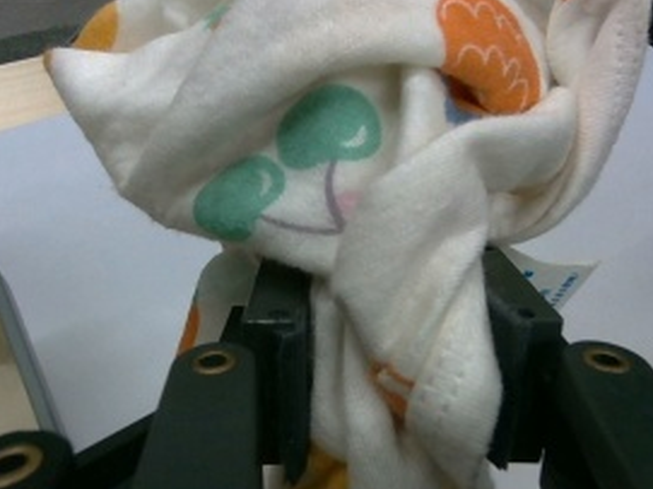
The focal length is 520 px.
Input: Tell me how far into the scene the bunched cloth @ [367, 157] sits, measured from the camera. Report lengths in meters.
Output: 0.081 m
